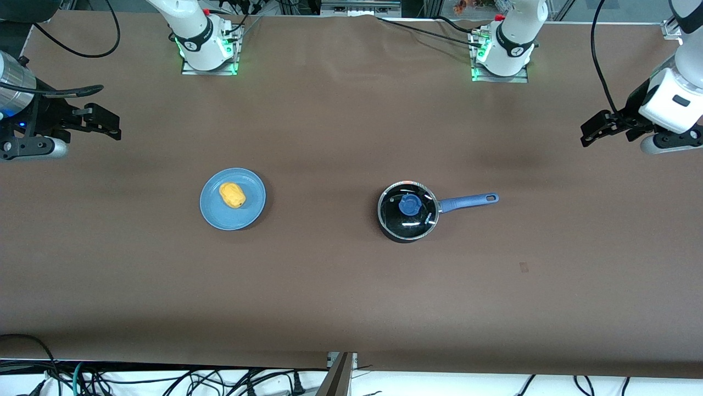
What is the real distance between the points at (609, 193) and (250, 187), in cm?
112.0
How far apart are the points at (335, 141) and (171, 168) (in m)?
0.53
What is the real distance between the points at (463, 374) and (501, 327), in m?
0.16
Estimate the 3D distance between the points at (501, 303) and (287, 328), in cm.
60.2
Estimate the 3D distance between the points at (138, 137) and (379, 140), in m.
0.79
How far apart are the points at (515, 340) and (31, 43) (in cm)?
189.3
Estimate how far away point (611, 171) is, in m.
1.14
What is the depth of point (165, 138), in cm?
117.2
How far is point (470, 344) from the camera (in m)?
0.97
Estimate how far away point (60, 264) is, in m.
1.04
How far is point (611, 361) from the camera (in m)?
0.96
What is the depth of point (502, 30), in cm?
112.3
